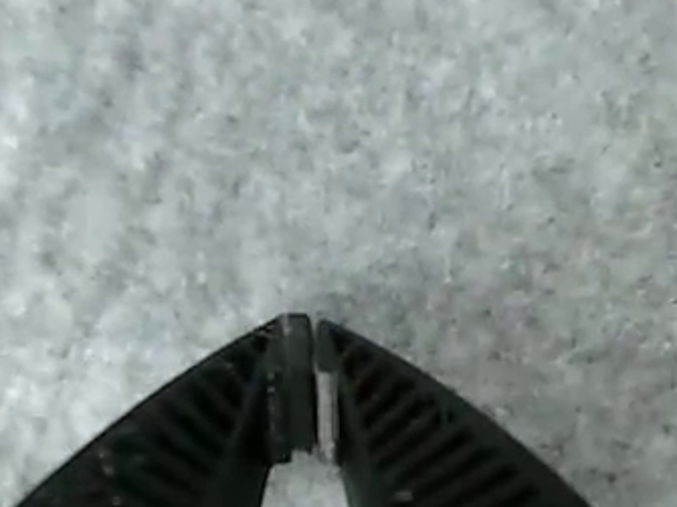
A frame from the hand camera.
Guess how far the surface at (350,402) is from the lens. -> 10.7 cm
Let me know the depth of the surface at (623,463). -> 12.9 cm
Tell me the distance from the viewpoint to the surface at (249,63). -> 11.6 cm
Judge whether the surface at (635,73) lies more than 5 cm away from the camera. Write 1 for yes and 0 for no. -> 1
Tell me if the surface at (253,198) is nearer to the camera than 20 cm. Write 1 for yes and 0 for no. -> 1
